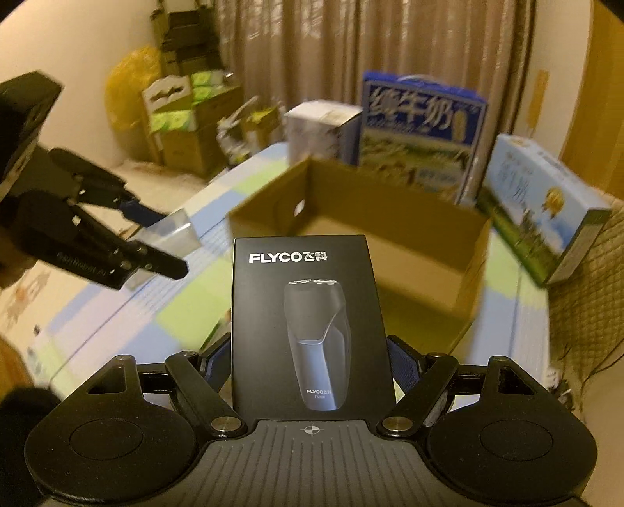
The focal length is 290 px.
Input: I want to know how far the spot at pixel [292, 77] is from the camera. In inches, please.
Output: 58.5 in.
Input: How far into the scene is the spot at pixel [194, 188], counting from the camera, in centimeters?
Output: 118.0 cm.
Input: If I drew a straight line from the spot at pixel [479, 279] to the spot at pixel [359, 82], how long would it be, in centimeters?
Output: 138.2 cm.
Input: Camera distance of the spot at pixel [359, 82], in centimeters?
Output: 127.7 cm.
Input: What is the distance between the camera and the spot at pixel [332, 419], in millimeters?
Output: 109 mm.
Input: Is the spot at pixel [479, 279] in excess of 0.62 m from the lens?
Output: No.
